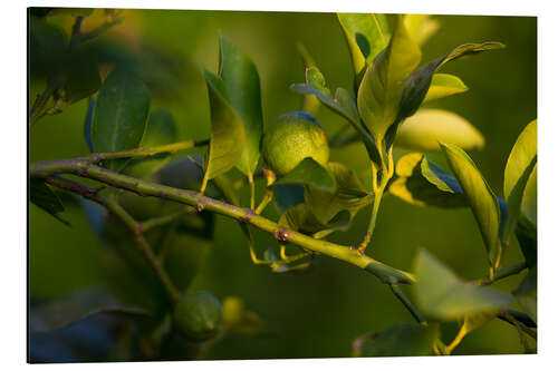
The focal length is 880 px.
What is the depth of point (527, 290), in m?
0.463
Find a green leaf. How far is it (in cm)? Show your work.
Position in the image: (243, 99)
Edge pixels: (222, 36), (252, 173)
Size in the image = sqrt((252 - 222)^2 + (173 - 36)^2) = 140 px
Physical size ≈ 8.4 cm
Depth = focal length * physical size / size in the image = 880 * 8.4 / 140 = 52.8 cm
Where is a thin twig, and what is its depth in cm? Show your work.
Position in the image: (221, 210)
Edge pixels: (34, 163), (412, 276)
Size in the image = sqrt((412 - 34)^2 + (276 - 163)^2) = 395 px
Physical size ≈ 21.7 cm
Depth = focal length * physical size / size in the image = 880 * 21.7 / 395 = 48.3 cm
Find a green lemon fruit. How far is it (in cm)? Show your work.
Position in the image: (294, 143)
Edge pixels: (262, 155), (323, 130)
Size in the image = sqrt((323 - 262)^2 + (155 - 130)^2) = 66 px
Physical size ≈ 3.6 cm
Depth = focal length * physical size / size in the image = 880 * 3.6 / 66 = 48.0 cm
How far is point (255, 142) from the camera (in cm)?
52.1
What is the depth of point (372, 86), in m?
0.463
